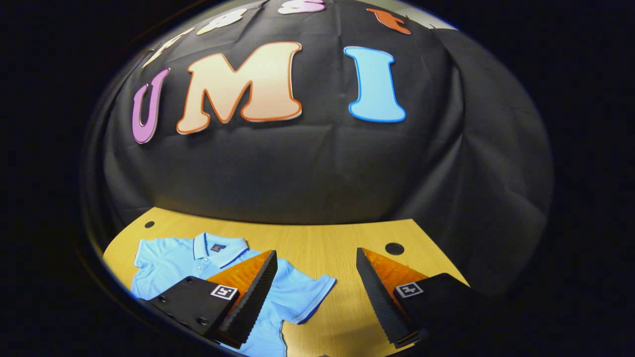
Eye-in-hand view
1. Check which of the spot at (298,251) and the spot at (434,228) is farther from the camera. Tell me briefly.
The spot at (434,228) is further away.
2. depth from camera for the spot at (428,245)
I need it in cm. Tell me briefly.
Roughly 32.9 centimetres from the viewpoint.
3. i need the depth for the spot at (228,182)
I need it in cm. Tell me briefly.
Maybe 38.8 centimetres.
